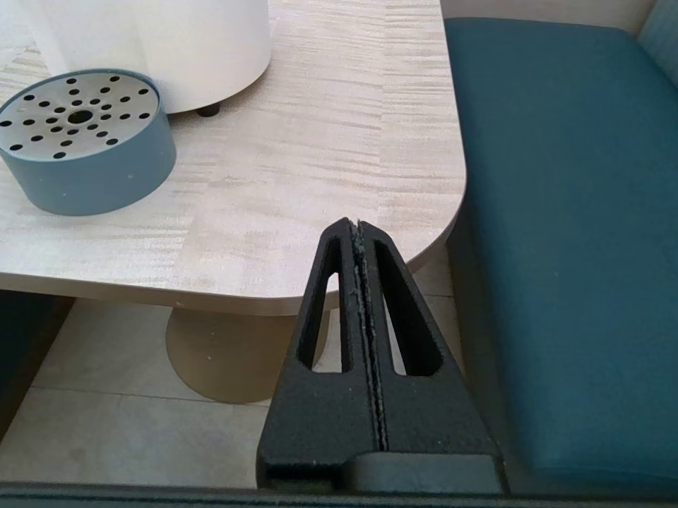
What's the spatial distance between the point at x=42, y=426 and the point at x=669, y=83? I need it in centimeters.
148.0 centimeters.

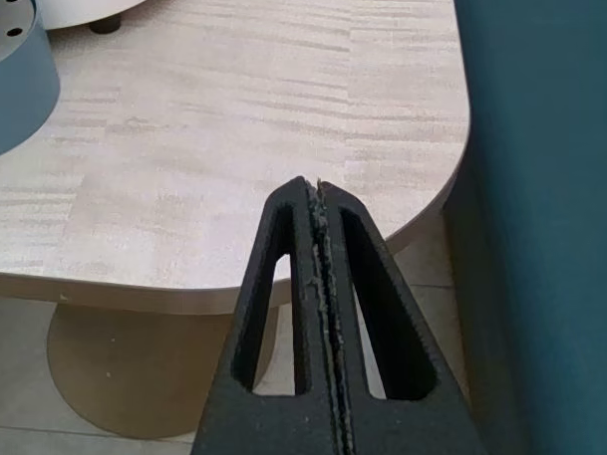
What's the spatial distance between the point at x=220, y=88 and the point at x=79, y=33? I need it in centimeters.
11.2 centimeters.

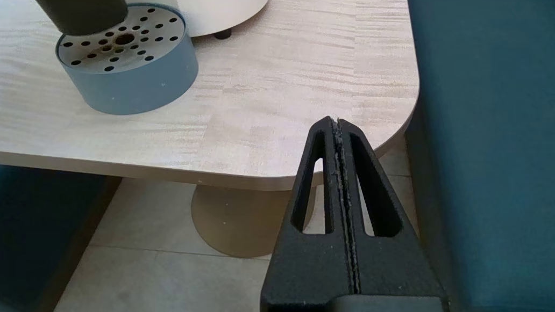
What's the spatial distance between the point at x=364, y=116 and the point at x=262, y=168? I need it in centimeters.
10.5 centimeters.

